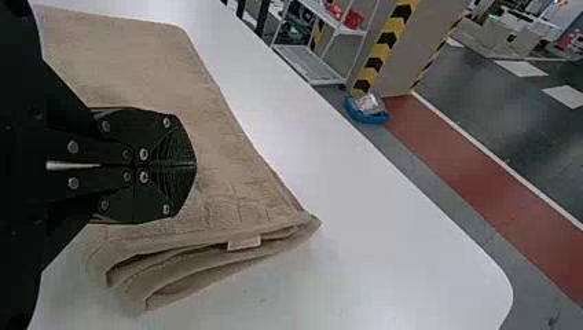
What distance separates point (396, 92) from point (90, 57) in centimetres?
264.1

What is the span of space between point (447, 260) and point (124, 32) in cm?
50.8

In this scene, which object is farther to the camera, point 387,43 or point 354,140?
point 387,43

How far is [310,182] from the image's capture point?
343 millimetres

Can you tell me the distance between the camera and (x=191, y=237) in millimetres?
217

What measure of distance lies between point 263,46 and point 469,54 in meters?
5.66

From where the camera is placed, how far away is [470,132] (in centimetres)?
267.8

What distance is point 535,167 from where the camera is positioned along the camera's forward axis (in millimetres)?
2591

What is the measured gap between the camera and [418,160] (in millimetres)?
2043

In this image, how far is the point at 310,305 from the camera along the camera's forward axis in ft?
0.79

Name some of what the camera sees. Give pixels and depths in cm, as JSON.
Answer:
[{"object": "small label", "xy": [245, 242], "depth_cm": 23.9}]

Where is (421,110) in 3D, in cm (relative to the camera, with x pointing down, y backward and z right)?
(-47.8, -267.7, 112.8)

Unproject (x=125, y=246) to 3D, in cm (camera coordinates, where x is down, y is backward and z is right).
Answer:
(5.5, -19.7, -11.3)

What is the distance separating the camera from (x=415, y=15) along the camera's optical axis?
2038 millimetres

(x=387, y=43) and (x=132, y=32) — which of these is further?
(x=387, y=43)

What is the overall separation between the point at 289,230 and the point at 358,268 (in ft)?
0.25

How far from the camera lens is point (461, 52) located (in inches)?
193.92

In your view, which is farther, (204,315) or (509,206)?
(509,206)
